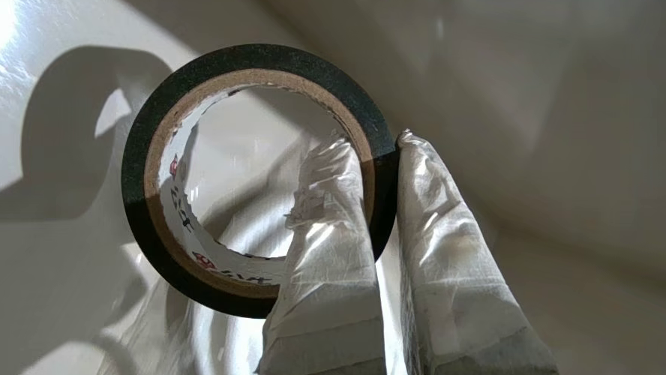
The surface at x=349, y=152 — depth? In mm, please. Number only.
119

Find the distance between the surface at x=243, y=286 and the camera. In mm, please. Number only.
134

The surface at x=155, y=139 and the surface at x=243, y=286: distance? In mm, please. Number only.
46

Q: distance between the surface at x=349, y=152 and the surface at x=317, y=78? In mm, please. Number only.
20

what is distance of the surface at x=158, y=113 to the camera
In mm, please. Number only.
122

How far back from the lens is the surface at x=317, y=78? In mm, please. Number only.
121

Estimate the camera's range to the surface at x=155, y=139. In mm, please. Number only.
122

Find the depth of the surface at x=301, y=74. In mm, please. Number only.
121

